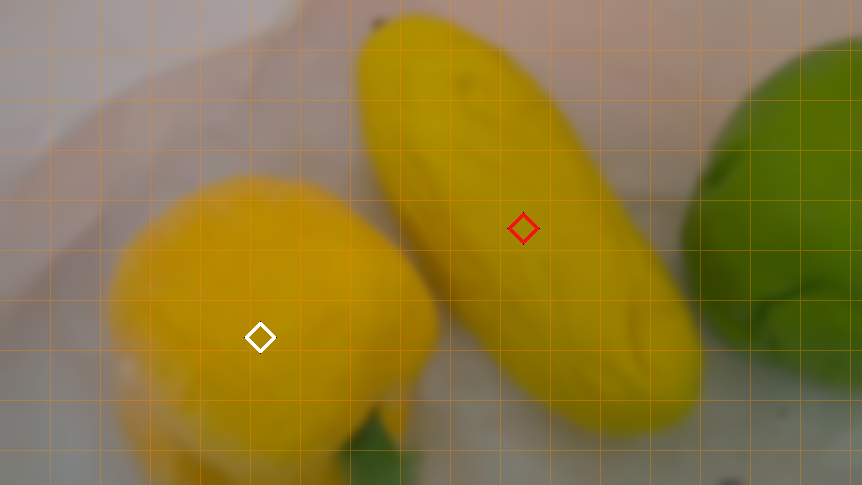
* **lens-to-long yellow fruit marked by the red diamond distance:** 15 centimeters.
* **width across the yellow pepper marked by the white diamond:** 6 centimeters.
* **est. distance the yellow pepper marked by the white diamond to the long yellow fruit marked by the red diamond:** 6 centimeters.
